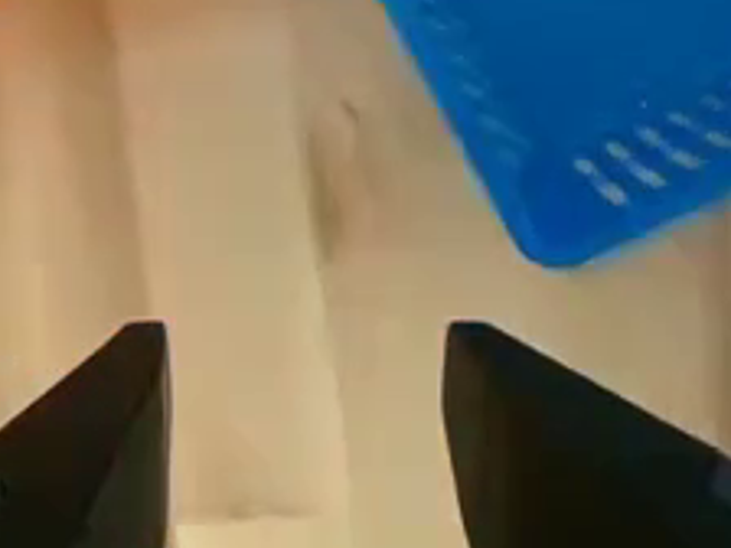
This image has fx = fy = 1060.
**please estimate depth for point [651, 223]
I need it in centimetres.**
19.2 centimetres

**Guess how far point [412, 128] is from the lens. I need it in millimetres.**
248 millimetres

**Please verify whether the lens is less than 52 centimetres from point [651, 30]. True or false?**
true

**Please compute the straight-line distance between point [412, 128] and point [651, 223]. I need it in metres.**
0.072 metres

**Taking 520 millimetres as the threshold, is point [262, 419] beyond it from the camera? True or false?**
false

